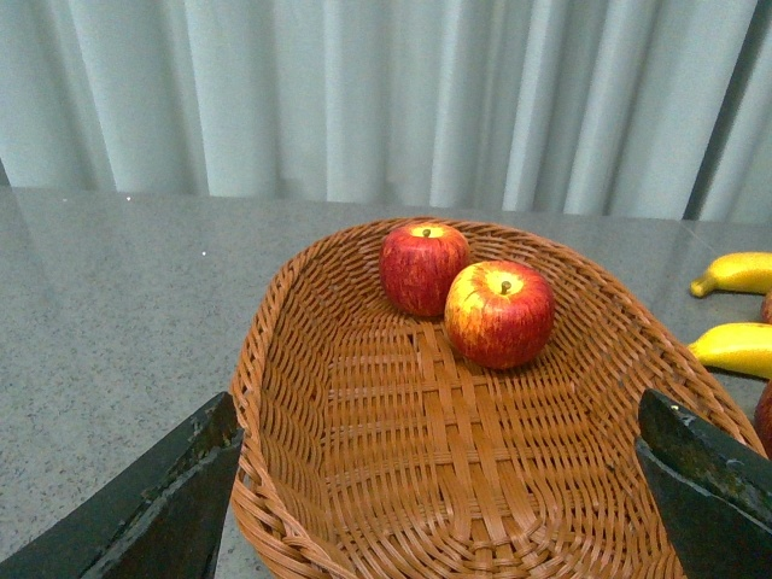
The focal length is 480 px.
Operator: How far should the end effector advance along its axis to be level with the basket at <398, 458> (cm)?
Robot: 10.5 centimeters
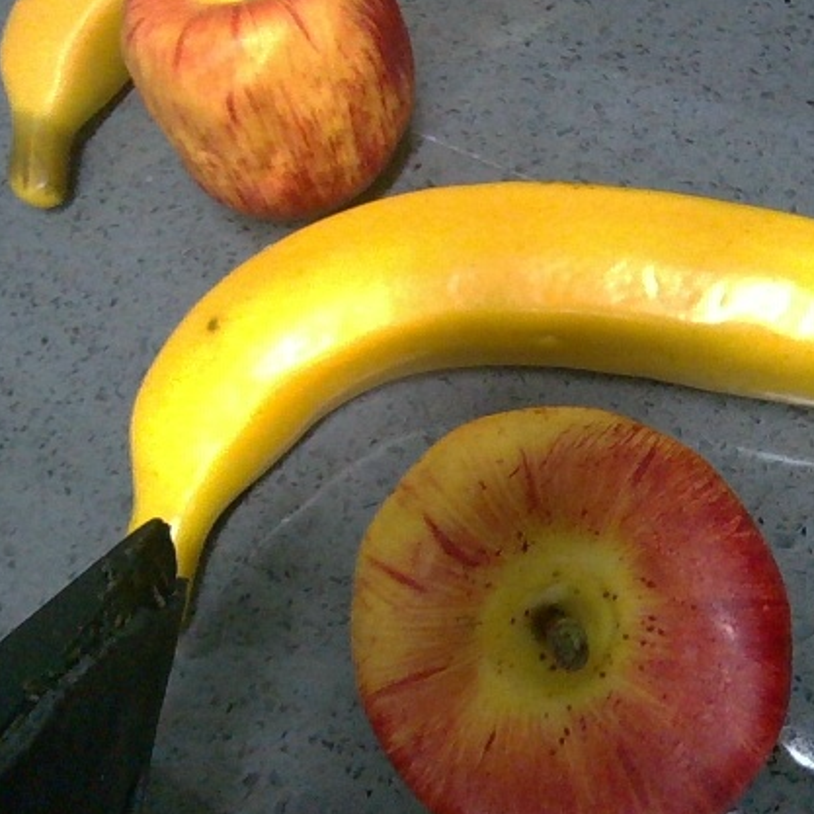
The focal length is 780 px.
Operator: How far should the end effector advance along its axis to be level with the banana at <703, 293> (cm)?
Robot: 5.9 centimeters
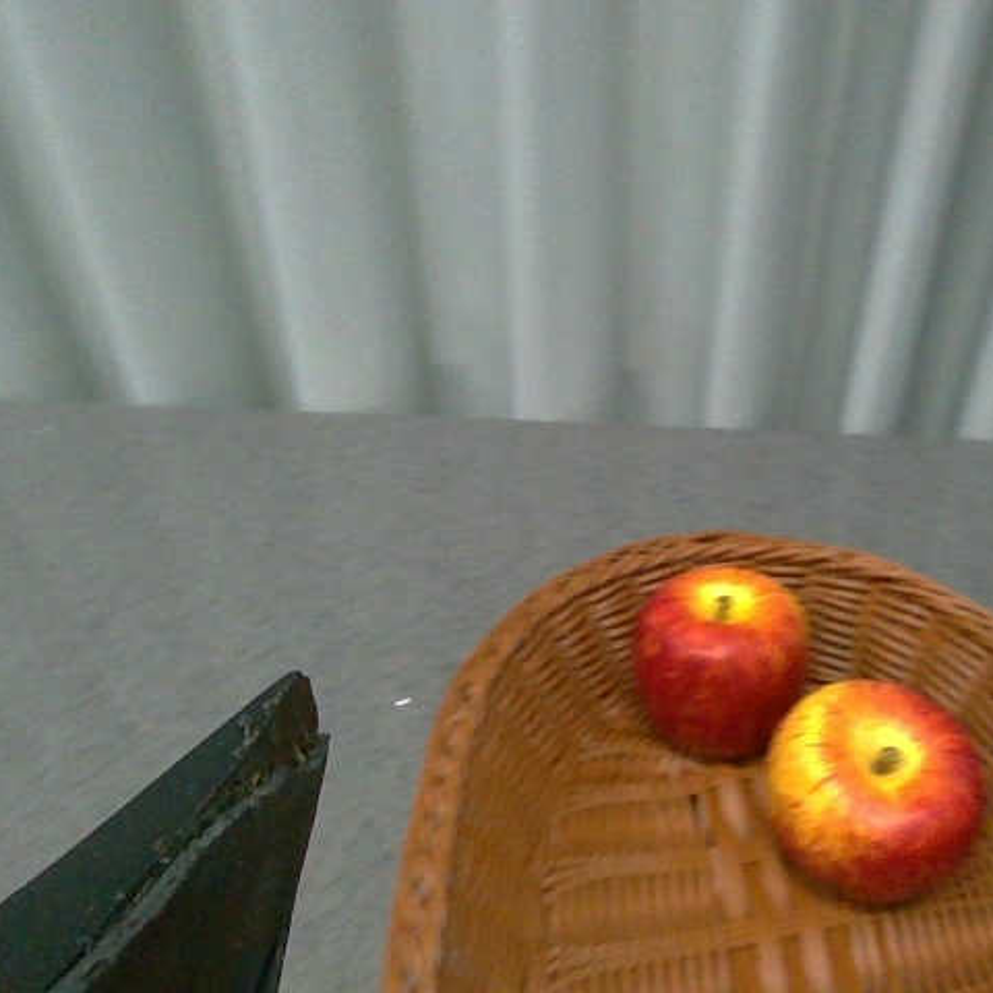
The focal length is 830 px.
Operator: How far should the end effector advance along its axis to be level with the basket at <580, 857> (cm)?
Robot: 12.4 centimeters
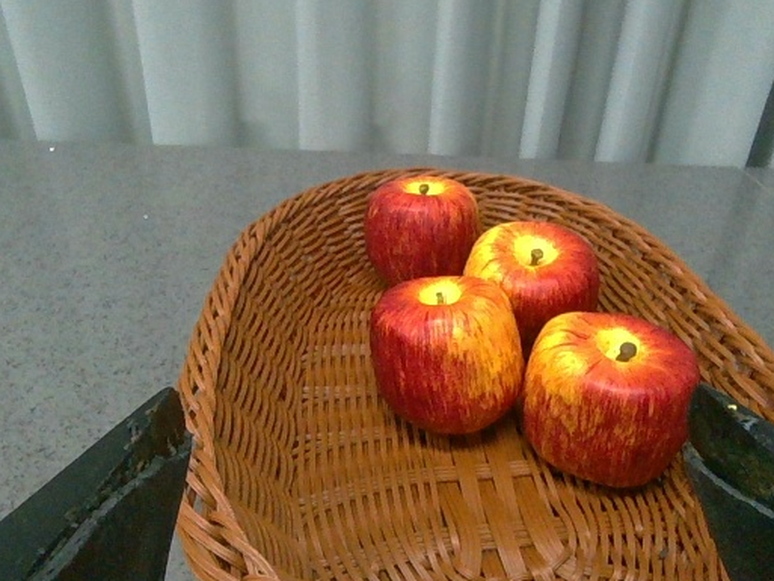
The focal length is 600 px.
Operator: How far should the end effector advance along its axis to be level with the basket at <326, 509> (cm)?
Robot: 8.4 centimeters
